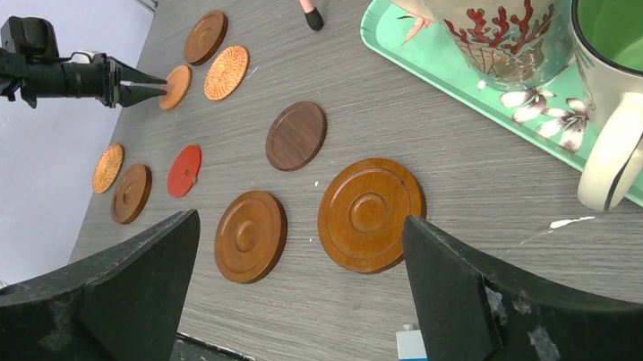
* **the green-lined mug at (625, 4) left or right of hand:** Right.
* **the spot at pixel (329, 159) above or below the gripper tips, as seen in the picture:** Above.
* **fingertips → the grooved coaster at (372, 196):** 0.23 m.
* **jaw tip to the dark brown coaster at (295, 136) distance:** 0.32 m.
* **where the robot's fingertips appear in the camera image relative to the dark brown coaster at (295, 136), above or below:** Below.
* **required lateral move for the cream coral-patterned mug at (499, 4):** Right.
